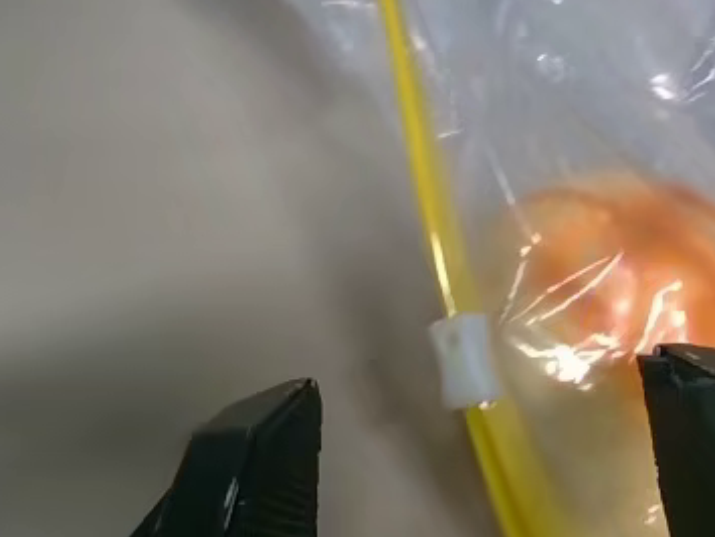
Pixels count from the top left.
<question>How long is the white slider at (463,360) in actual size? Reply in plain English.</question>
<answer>In the real world, the longest dimension of the white slider at (463,360) is about 1.4 centimetres.</answer>
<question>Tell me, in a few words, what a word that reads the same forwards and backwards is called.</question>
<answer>A palindrome</answer>
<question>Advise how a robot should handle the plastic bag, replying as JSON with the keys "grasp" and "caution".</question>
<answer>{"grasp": "Pinch the slider gently from both sides and move it along the seal", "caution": "Hold the bag steady and avoid tearing the thin plastic"}</answer>
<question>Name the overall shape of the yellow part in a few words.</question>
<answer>A long, thin strip</answer>
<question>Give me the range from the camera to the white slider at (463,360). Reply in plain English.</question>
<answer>The depth of the white slider at (463,360) is 12.0 centimetres.</answer>
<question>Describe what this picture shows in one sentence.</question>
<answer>A clear plastic zip bag with a yellow seal and a white slider lies on a pale grey surface, with a blurry orange object in or beneath the bag and two black gripper fingers at the bottom of the view.</answer>
